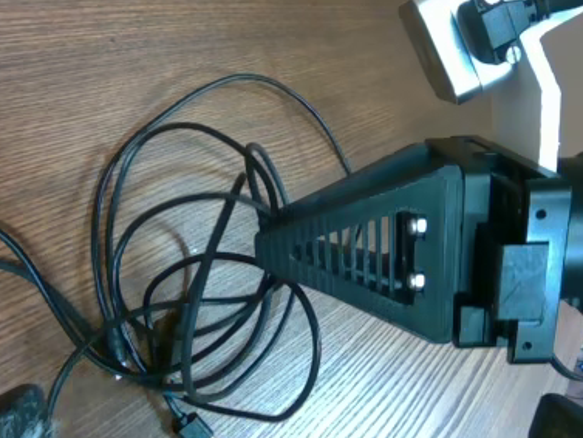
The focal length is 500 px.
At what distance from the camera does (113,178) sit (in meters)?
0.264

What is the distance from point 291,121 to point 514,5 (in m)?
0.224

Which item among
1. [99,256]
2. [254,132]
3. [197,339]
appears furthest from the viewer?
[254,132]

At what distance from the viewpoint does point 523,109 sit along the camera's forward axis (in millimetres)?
171

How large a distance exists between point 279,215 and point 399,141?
0.287 meters

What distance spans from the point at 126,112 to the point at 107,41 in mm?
41

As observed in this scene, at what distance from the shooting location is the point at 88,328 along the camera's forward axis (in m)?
0.238

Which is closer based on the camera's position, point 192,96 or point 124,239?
point 124,239

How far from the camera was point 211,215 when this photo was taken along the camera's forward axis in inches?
11.89

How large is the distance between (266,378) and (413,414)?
161mm

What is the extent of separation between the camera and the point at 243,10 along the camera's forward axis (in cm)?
35.9

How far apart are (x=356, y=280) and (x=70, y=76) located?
18.1cm

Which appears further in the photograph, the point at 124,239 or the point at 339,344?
the point at 339,344

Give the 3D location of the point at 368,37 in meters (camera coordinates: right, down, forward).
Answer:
(0.072, -0.167, 0.468)

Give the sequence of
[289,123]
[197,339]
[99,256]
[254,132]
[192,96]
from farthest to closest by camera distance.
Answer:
[289,123], [254,132], [192,96], [197,339], [99,256]

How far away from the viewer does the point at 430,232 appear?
6.92 inches

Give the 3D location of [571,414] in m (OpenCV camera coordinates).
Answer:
(0.047, 0.033, 0.082)

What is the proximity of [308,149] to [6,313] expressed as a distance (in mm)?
230

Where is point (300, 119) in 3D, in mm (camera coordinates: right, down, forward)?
(7, -74, 377)

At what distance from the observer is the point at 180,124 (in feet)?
0.977

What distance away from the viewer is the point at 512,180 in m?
0.169

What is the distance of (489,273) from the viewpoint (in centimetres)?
16.9

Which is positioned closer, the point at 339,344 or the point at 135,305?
the point at 135,305
